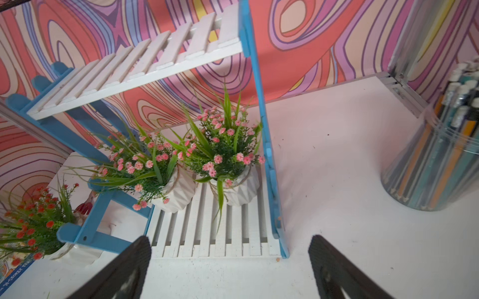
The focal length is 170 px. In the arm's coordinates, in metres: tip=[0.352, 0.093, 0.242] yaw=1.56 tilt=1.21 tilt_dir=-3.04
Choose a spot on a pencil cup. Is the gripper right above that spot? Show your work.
Pencil cup: at (416, 188)
Spot straight below the gripper: (273, 286)
Offset right in the picture ≈ 0.221 m
Offset up in the picture ≈ 0.097 m
Picture right, in the arm's axes = (cos(yaw), sin(yaw)) = (cos(1.56), sin(1.56)) = (0.011, 1.000)
Picture up, in the arm's axes = (-sin(yaw), cos(yaw)) = (-1.000, 0.011)
Move = offset right × picture right + offset up × picture up = 0.221 × (0.011, 1.000) + 0.097 × (-1.000, 0.011) = (-0.095, 0.222) m
New position = tip + move = (0.352, 0.093) + (-0.095, 0.222) = (0.257, 0.315) m
Distance to move = √((-0.095)² + 0.222²) = 0.241 m
Lined up (within 0.02 m)? 0.241 ≥ 0.02, so no
